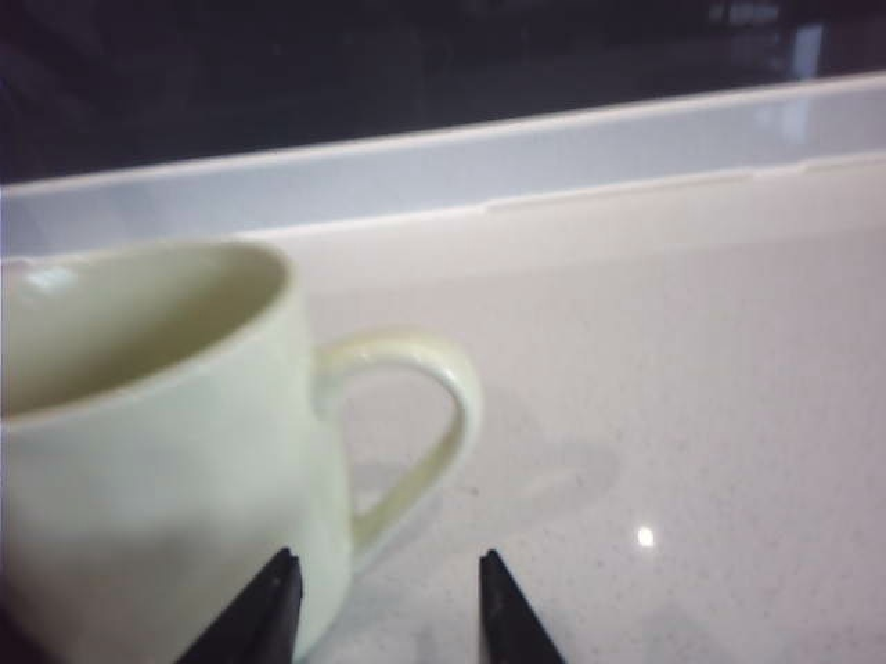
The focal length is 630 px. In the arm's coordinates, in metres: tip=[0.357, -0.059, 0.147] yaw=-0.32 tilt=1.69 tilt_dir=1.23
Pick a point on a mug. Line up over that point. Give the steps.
Mug: pixel (173, 453)
Where the gripper would land: below the image
Offset right in the image ≈ -0.041 m
Offset up in the image ≈ 0.023 m
Image right, in the arm's axes = (cos(yaw), sin(yaw)) = (cos(-0.32), sin(-0.32)) = (0.949, -0.315)
Image up, in the arm's axes = (-sin(yaw), cos(yaw)) = (0.315, 0.949)
Move = offset right × image right + offset up × image up = -0.041 × (0.949, -0.315) + 0.023 × (0.315, 0.949) = (-0.032, 0.035) m
New position = tip + move = (0.357, -0.059) + (-0.032, 0.035) = (0.325, -0.024) m
Length of the move = √((-0.032)² + 0.035²) = 0.047 m
Lined up before the move (within 0.02 m)? 0.047 ≥ 0.02, so no
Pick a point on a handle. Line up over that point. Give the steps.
Handle: pixel (422, 352)
Where the gripper would land: below the image
Offset right in the image ≈ 0.002 m
Offset up in the image ≈ 0.053 m
Image right, in the arm's axes = (cos(yaw), sin(yaw)) = (cos(-0.32), sin(-0.32)) = (0.949, -0.315)
Image up, in the arm's axes = (-sin(yaw), cos(yaw)) = (0.315, 0.949)
Move = offset right × image right + offset up × image up = 0.002 × (0.949, -0.315) + 0.053 × (0.315, 0.949) = (0.019, 0.050) m
New position = tip + move = (0.357, -0.059) + (0.019, 0.050) = (0.376, -0.009) m
Length of the move = √(0.019² + 0.050²) = 0.053 m
Lined up before the move (within 0.02 m)? 0.053 ≥ 0.02, so no
